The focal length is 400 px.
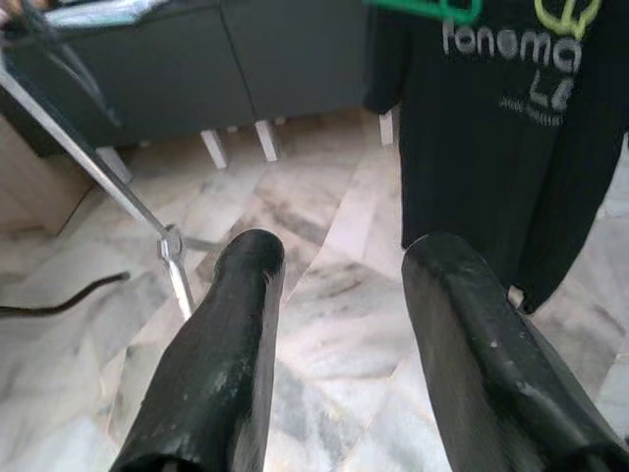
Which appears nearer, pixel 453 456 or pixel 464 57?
pixel 453 456

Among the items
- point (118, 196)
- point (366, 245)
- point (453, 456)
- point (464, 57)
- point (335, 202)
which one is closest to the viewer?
point (453, 456)

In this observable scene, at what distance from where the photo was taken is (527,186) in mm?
523

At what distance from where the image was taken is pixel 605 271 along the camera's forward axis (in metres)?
0.87

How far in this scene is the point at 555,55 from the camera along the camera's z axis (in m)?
0.40

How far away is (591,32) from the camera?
373mm

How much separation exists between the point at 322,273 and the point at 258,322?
0.96m

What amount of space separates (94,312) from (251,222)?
508 millimetres

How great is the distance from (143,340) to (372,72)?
2.732 ft

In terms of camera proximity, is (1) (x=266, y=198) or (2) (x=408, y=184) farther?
(1) (x=266, y=198)

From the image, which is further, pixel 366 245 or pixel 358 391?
pixel 366 245

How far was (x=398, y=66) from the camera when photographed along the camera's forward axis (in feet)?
1.86

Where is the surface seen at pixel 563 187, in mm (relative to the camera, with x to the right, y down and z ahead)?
(321, -64, 500)

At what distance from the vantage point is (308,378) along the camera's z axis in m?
0.85

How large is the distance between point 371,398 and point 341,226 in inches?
19.16

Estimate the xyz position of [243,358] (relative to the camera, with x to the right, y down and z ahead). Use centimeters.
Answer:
(-1.1, 1.9, 6.0)

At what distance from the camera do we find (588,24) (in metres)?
0.37

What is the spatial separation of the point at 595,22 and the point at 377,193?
32.36 inches

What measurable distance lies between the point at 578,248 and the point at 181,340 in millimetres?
630

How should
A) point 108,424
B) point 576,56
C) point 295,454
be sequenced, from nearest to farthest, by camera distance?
point 576,56 < point 295,454 < point 108,424

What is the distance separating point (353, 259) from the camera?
1033 millimetres

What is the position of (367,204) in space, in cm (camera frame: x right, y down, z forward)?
(15.4, -9.8, 116.2)

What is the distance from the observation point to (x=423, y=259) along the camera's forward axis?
9.2cm
